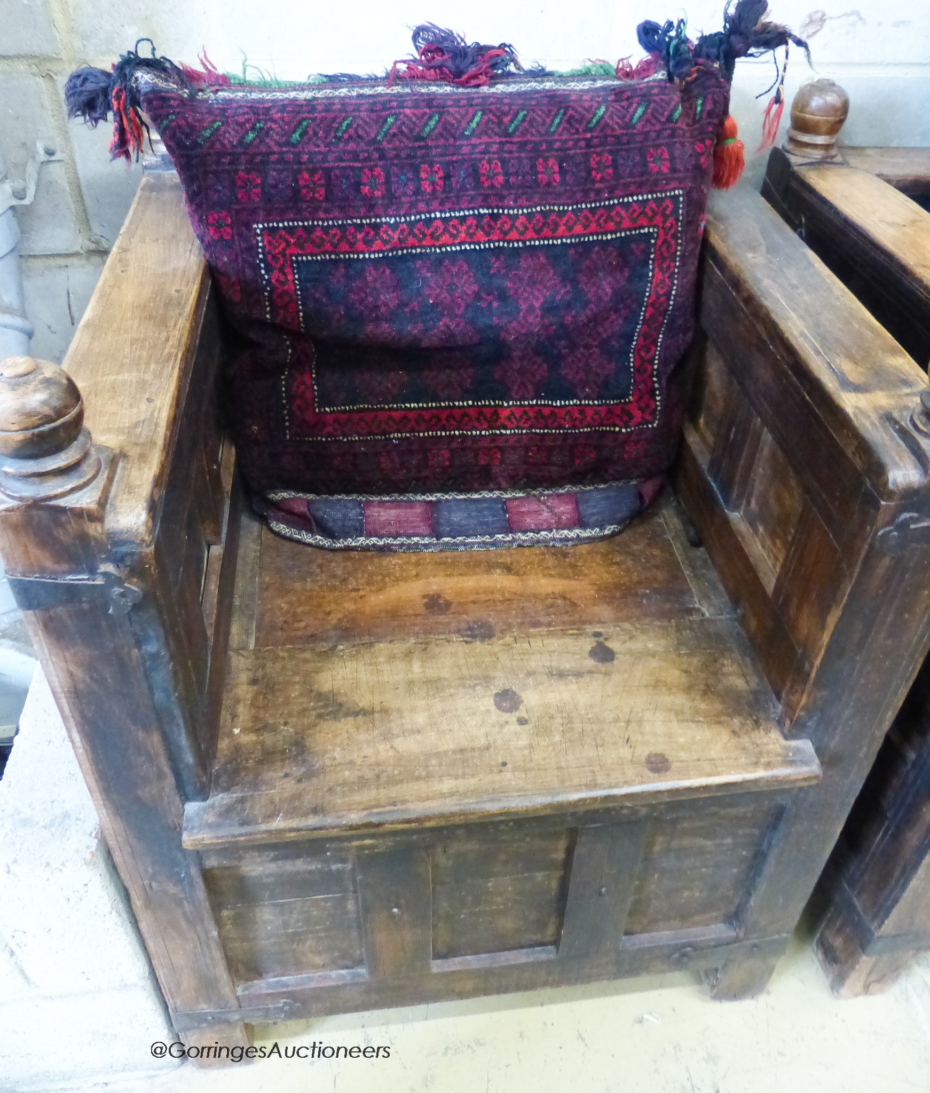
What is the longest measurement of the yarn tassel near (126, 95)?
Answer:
Somewhere around 15cm.
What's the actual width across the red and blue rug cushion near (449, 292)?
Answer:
I'd say 67cm.
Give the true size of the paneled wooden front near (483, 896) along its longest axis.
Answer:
I make the paneled wooden front near (483, 896) about 54cm.
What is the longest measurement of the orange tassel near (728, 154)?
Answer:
Probably 8cm.
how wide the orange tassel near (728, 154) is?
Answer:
My estimate is 3cm.
